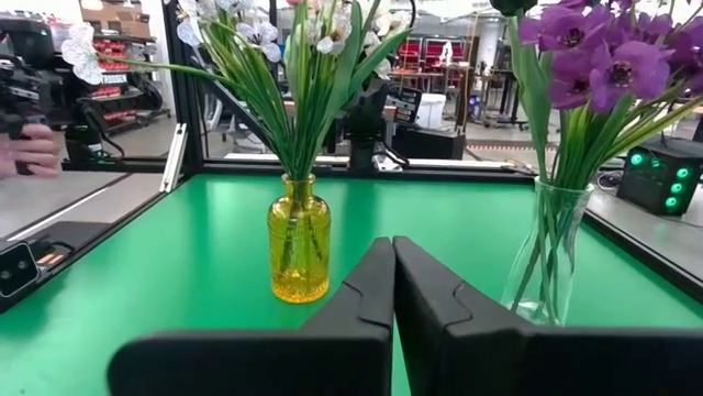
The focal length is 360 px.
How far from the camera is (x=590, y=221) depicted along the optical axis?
61.7 centimetres

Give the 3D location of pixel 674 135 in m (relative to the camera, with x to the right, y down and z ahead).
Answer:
(3.082, -0.603, 3.361)

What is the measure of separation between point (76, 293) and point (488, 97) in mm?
4977

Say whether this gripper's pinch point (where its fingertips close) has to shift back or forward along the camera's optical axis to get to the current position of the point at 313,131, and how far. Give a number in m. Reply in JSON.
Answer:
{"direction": "forward", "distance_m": 0.198}

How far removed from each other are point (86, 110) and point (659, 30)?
1.00 m

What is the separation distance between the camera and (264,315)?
1.184ft

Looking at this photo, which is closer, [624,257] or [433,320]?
[433,320]

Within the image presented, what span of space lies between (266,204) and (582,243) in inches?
20.70

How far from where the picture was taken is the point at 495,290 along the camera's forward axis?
1.361 feet

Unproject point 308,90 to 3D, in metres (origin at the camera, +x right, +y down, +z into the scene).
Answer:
(-0.037, -0.090, 0.295)

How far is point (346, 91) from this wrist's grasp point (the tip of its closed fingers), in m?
0.21

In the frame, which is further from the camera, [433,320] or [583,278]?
[583,278]

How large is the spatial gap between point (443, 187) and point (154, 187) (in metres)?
0.60

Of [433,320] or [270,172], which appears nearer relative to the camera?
[433,320]

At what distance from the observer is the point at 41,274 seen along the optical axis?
1.317ft

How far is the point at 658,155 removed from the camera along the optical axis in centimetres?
290.2

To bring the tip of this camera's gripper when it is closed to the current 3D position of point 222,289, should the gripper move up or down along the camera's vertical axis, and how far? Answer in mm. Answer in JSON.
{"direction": "down", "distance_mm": 84}

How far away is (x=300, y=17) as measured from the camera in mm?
288

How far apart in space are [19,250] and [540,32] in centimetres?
51.2

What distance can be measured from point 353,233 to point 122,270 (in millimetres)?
305

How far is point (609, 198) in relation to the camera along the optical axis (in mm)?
3292

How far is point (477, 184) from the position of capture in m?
0.79

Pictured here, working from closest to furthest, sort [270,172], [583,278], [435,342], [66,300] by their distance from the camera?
[435,342] < [66,300] < [583,278] < [270,172]

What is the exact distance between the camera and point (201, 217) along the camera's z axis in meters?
0.58

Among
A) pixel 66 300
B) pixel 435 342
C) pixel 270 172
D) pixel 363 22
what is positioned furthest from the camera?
pixel 270 172

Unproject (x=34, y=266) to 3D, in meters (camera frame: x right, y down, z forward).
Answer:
(-0.349, 0.074, 0.387)

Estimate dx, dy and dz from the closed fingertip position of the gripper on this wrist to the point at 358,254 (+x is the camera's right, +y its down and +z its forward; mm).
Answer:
(-2, 57, 376)
